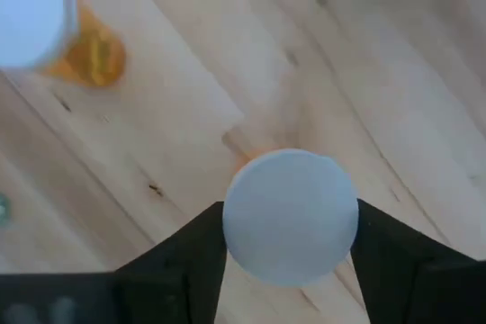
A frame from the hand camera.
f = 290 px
Not the length, the width: how wide is the white cap located at <291, 203>? Reply in plain English.
Maybe 4.2 centimeters.
